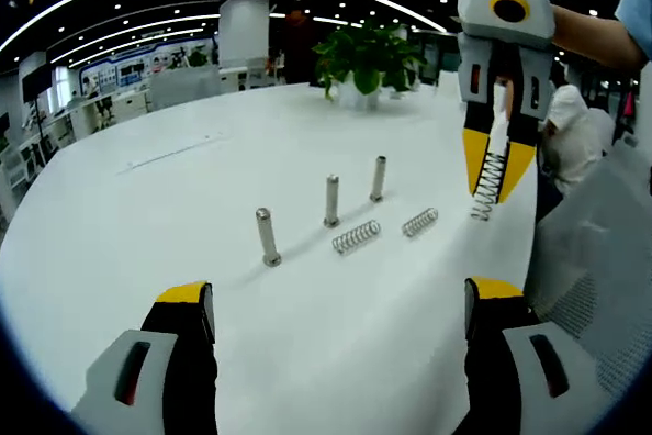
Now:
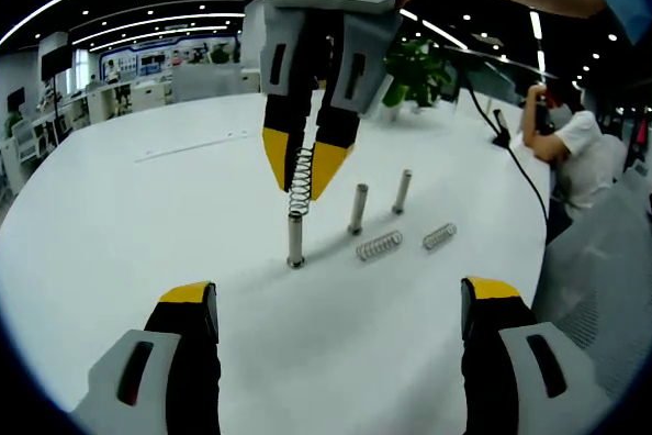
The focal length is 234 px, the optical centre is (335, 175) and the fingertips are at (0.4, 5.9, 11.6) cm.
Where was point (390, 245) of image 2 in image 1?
[368, 235]
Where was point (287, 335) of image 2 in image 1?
[268, 331]
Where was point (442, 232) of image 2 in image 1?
[423, 217]
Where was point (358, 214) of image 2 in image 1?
[332, 206]
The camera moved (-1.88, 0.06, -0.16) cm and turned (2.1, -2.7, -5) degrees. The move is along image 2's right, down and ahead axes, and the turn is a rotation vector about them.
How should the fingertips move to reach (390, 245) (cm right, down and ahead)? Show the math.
Same point in image 1: (368, 235)
Lens distortion: too large to triangulate
Depth ~ 24.0 cm
Right of the camera ~ 6.0 cm
Down from the camera ~ 7.5 cm
From the fingertips = (right, down, depth) - fingertips = (6.0, 7.5, 24.0) - (0.4, 5.9, 11.6) = (5.6, 1.6, 12.4) cm
Between the fingers? no
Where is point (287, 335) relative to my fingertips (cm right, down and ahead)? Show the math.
Same point in image 1: (268, 331)
Lens distortion: too large to triangulate
Depth ~ 14.3 cm
Right of the camera ~ -3.7 cm
Down from the camera ~ 12.0 cm
From the fingertips = (right, down, depth) - fingertips = (-3.7, 12.0, 14.3) - (0.4, 5.9, 11.6) = (-4.1, 6.1, 2.7) cm
Between the fingers? no
